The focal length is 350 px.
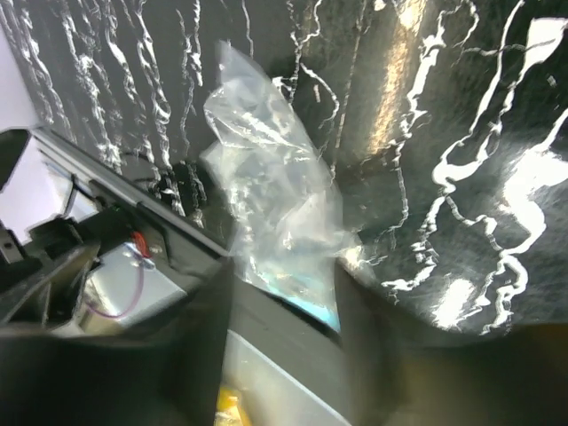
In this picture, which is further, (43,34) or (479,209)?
(43,34)

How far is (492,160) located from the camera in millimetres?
186

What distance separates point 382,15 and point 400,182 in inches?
3.84

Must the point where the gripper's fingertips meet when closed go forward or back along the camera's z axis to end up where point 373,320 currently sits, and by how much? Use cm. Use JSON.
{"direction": "back", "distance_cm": 7.1}

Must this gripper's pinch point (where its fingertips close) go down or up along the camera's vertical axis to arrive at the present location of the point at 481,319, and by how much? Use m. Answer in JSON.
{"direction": "down", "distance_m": 0.051}

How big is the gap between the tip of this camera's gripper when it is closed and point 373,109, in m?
0.121

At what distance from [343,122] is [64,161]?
1.941 feet

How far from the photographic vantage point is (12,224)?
0.705 meters

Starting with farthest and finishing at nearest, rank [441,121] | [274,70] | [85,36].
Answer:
[85,36]
[274,70]
[441,121]

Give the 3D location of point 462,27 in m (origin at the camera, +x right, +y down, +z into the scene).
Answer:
(0.085, -0.091, 0.166)

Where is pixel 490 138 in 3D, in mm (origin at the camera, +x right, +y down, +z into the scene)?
(107, -41, 181)

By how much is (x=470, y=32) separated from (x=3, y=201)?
2.699 feet

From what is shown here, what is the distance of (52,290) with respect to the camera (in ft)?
0.777

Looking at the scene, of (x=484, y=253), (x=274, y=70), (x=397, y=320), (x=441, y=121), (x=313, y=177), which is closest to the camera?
(x=397, y=320)

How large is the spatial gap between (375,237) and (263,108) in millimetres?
131

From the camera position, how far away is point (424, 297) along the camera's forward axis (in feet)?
0.847

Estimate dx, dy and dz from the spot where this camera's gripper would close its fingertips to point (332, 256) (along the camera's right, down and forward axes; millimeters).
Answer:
(40, 14, 149)

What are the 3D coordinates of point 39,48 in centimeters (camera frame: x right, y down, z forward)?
(-33.8, -23.0, 46.9)

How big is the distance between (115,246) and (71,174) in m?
0.217

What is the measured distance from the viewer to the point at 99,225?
496 millimetres

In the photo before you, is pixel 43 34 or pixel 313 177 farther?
pixel 43 34

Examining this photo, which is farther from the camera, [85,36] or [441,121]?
[85,36]

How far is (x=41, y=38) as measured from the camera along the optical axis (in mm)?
452

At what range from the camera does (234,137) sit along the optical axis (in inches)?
11.99

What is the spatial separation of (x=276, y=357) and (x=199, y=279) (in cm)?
14.9

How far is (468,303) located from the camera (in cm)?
23.7

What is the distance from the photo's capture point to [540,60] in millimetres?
154
